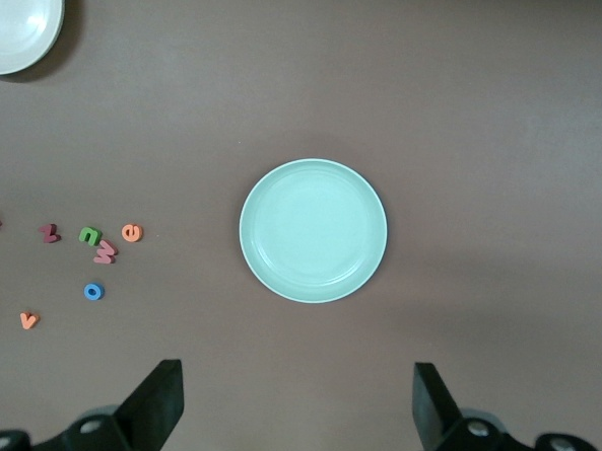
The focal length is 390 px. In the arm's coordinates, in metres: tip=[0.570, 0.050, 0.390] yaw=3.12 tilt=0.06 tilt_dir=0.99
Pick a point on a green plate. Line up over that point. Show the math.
Green plate: pixel (315, 230)
Spot straight below the gripper: (325, 225)
Error right in the image ≈ -0.015 m
Error up in the image ≈ -0.006 m
Image right, in the arm's axes = (cos(yaw), sin(yaw)) = (cos(3.12), sin(3.12)) = (-1.000, 0.022)
Image up, in the arm's axes = (-sin(yaw), cos(yaw)) = (-0.022, -1.000)
Move = error right × image right + error up × image up = -0.015 × (-1.000, 0.022) + (-0.006) × (-0.022, -1.000) = (0.015, 0.006) m
Target = tip + move = (0.570, 0.050) + (0.015, 0.006) = (0.585, 0.056) m
Length of the move = √(0.015² + 0.006²) = 0.016 m
Lined up to begin with (within 0.02 m)? 0.016 < 0.02, so yes
